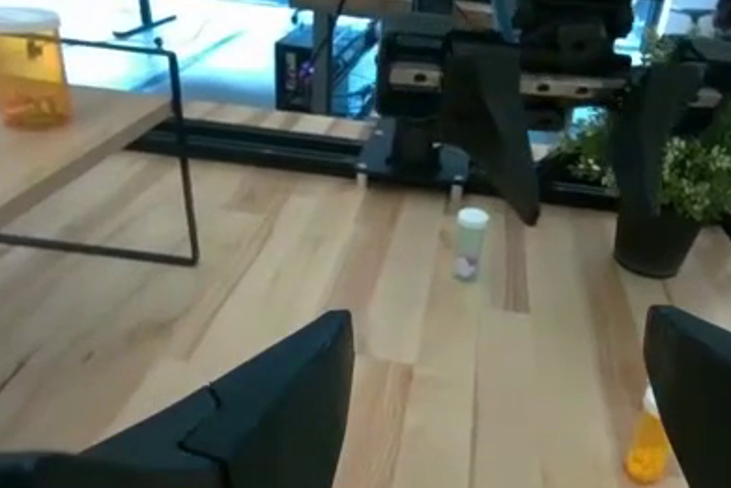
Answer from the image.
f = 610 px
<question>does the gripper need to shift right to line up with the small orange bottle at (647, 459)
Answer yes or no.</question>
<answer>Yes.</answer>
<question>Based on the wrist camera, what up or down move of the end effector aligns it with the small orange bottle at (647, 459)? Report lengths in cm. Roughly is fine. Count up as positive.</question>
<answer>-20</answer>
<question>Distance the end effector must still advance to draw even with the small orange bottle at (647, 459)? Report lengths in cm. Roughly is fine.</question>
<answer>20</answer>
